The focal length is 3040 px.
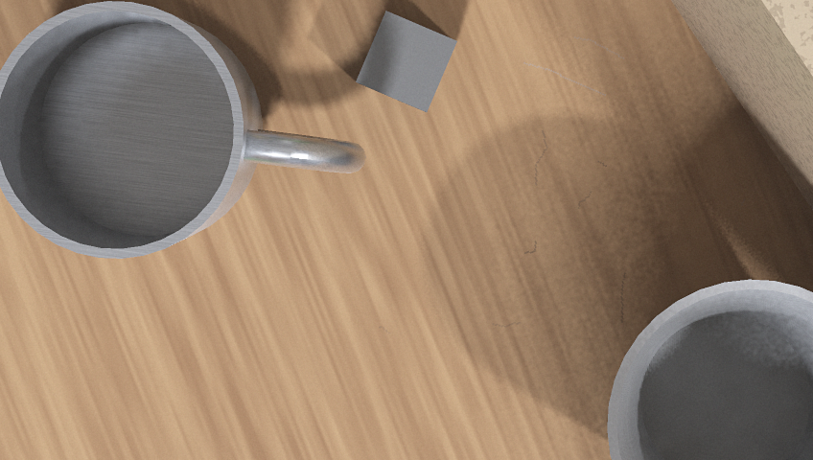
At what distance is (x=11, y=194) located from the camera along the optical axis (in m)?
0.923

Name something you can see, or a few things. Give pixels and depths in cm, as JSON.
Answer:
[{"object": "mug", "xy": [135, 130], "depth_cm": 103.0}]

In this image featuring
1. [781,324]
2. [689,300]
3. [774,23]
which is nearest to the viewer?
[774,23]

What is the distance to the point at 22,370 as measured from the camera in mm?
1037

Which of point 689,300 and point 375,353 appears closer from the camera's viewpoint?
point 689,300

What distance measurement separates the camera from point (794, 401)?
103.2cm

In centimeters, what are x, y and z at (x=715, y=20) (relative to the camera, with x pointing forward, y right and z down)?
(94.5, 9.6, -6.5)

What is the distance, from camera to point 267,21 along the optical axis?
1.033 meters

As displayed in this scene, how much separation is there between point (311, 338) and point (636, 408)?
113 mm

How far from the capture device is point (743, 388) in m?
1.032

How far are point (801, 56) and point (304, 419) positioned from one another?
0.287m

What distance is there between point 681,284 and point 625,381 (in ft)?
0.293

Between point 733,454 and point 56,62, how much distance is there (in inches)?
10.39

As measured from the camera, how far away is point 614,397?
94.8 centimetres

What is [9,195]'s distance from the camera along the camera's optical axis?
36.34 inches

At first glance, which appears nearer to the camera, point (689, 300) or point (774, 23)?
point (774, 23)

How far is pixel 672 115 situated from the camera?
1.033 metres

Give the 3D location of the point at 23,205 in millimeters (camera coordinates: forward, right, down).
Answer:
(923, -116, -7)
